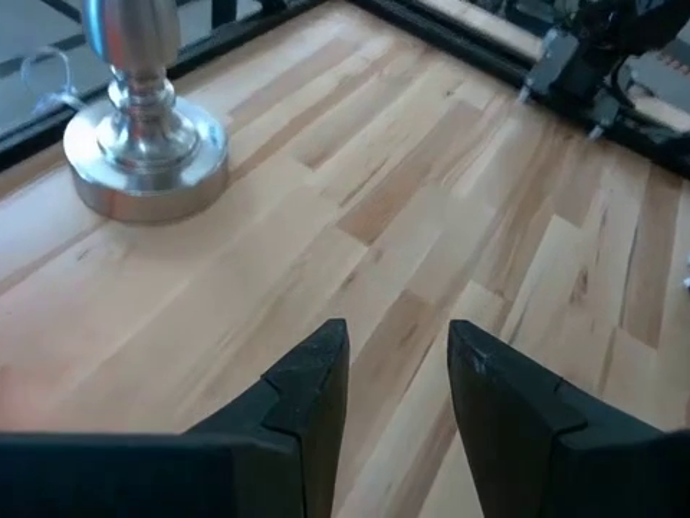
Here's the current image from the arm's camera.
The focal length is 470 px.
By my estimate, the point at <670, 222> is 52.8 centimeters from the camera.
Measured in 3D, the distance from the point at <2, 340> to the point at <51, 64> is 198.4 centimeters.
The depth of the point at <51, 64> is 185.6 centimeters.
The range from the camera to the point at <682, 321> is 43.6 centimeters.
